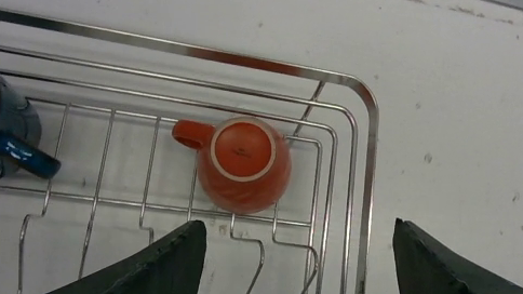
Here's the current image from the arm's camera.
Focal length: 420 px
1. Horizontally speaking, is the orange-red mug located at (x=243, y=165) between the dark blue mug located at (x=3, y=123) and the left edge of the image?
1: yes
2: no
2
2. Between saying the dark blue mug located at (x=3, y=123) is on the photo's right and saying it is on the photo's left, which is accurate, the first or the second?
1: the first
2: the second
2
